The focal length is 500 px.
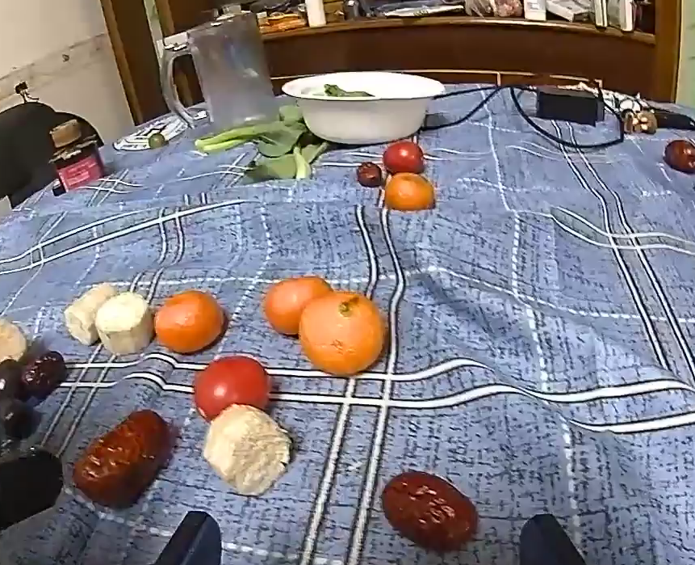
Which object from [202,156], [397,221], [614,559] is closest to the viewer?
[614,559]

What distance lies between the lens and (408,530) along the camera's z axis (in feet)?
0.442

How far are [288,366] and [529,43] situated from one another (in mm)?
882

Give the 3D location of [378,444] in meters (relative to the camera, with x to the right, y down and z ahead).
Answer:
(0.011, 0.060, 0.177)

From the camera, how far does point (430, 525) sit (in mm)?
130

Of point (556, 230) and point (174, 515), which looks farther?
point (556, 230)

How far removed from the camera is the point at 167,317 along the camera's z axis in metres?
0.231

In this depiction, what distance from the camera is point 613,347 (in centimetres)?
17.7

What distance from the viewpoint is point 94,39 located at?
148.2 cm

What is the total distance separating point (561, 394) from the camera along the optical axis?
0.601 feet

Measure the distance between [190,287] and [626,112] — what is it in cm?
49.0

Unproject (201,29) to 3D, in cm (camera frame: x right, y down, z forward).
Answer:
(-15.8, -28.5, 48.0)

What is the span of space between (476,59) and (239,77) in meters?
0.574

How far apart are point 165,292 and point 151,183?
0.779 ft

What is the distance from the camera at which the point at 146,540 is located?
0.153 metres

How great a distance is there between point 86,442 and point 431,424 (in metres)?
0.156

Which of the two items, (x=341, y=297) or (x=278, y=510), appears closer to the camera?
(x=278, y=510)

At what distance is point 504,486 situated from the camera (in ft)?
0.501

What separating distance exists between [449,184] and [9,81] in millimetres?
1577

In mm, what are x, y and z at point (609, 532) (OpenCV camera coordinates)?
(79, 71, 119)

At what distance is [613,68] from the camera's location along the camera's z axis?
2.613 feet

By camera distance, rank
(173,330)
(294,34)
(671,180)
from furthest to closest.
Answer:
(294,34) > (671,180) > (173,330)
